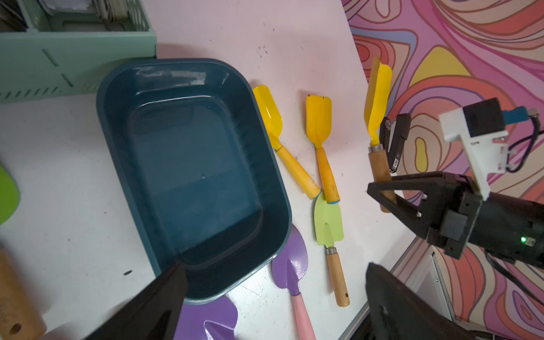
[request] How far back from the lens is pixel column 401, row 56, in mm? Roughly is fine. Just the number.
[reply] 492
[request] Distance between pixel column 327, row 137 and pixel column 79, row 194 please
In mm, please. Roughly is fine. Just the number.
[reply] 384
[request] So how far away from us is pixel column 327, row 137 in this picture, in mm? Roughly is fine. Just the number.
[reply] 399
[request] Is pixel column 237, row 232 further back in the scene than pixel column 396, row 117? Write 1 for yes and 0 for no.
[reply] 0
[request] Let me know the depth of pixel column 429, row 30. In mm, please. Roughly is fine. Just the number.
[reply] 433
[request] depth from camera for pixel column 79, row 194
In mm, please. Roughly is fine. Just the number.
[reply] 210
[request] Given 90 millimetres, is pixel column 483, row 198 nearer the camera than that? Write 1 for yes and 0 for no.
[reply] 0
